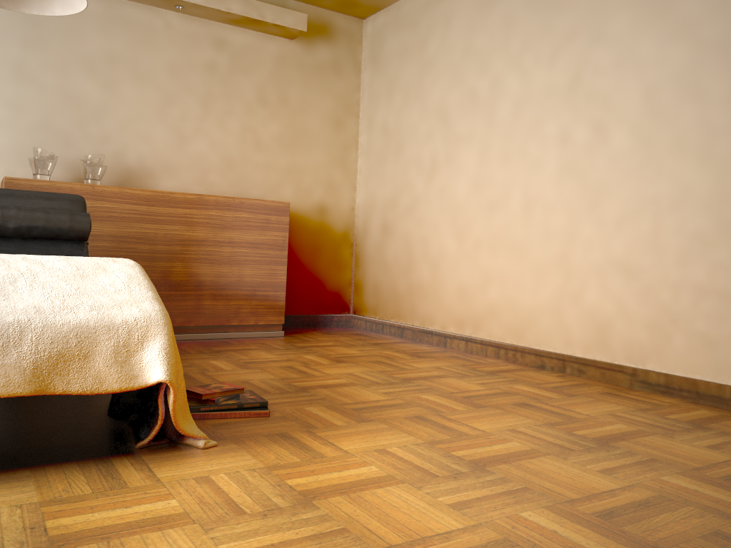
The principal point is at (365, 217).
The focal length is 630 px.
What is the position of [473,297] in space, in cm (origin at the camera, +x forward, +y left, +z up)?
(382, -65, -48)

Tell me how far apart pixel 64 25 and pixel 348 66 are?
2056 mm

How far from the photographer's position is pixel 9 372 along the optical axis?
149 centimetres

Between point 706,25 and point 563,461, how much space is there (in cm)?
200

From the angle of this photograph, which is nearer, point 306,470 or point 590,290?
point 306,470

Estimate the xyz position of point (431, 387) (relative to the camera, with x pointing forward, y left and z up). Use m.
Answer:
(2.71, -0.28, -0.73)

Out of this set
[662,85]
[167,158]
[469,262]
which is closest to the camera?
[662,85]

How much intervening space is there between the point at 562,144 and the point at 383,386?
1.59 metres

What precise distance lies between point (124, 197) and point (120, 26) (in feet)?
4.03

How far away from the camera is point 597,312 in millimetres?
3070

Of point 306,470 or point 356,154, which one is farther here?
point 356,154

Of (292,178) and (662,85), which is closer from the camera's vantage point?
(662,85)

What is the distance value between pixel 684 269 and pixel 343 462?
71.6 inches

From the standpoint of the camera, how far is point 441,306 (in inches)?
160

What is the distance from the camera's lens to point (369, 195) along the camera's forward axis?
4880 millimetres

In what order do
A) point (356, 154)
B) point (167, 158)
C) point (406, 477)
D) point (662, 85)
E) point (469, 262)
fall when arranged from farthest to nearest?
point (356, 154)
point (167, 158)
point (469, 262)
point (662, 85)
point (406, 477)

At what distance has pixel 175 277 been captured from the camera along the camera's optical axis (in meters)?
3.81

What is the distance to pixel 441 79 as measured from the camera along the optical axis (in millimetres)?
4225

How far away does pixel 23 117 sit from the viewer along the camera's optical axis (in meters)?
3.79

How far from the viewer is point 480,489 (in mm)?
1527

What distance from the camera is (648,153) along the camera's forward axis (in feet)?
9.52

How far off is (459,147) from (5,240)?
258cm

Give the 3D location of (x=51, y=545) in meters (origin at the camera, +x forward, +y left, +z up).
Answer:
(1.15, 0.57, -0.60)
